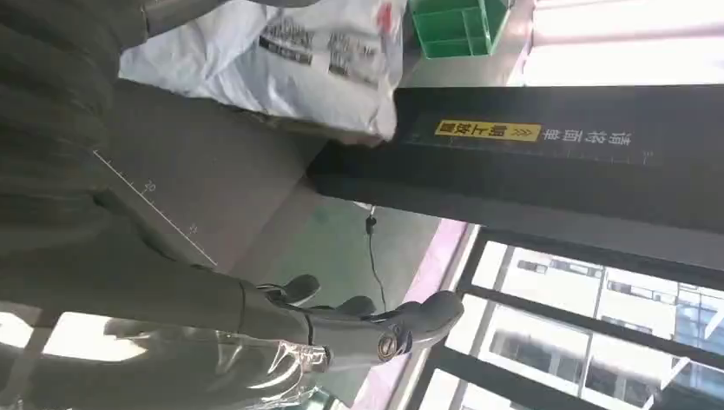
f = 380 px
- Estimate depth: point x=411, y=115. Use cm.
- 36.4 cm
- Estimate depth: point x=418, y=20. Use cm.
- 50.3 cm
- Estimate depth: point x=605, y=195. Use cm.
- 24.1 cm
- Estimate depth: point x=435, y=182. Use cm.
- 30.2 cm
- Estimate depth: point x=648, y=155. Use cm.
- 24.5 cm
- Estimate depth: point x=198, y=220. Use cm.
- 28.6 cm
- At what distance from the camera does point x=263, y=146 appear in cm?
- 32.1 cm
